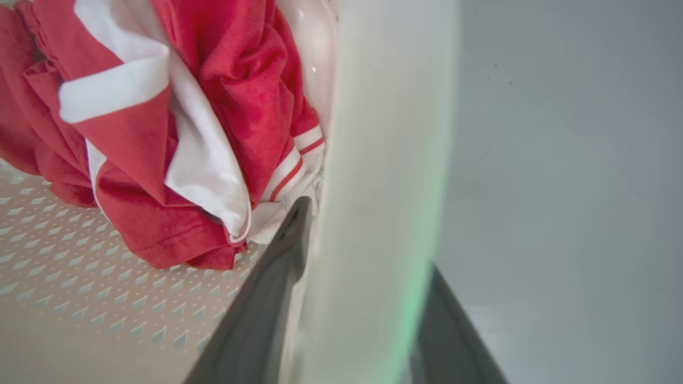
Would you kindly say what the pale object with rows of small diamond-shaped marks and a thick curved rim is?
It looks like a plastic basket.

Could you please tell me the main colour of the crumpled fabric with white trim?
The crumpled fabric is mainly red.

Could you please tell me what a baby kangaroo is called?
A baby kangaroo is called a joey.

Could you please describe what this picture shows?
A gripper's dark fingers straddle the rim of a pale plastic basket holding a crumpled red and white garment, with a plain grey surface to the right.

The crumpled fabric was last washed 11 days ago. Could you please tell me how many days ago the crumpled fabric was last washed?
It was last washed 11 days ago.

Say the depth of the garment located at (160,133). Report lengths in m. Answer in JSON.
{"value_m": 0.110}

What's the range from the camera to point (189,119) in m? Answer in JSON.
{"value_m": 0.119}

